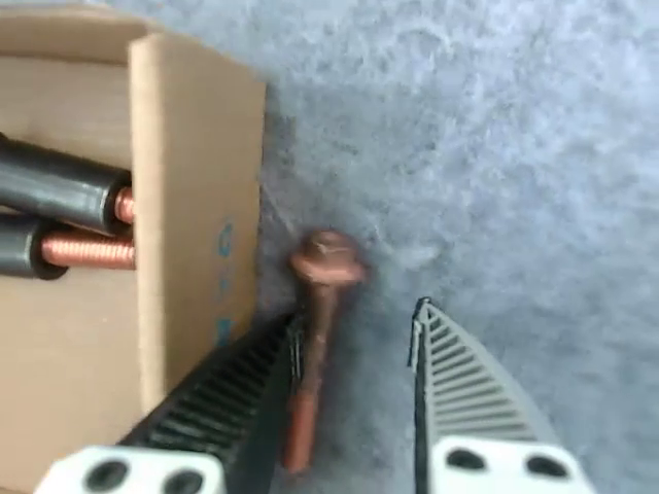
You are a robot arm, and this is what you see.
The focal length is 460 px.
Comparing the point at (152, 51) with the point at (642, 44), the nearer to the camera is the point at (152, 51).
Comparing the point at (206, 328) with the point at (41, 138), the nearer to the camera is the point at (206, 328).
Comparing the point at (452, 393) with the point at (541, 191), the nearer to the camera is the point at (452, 393).
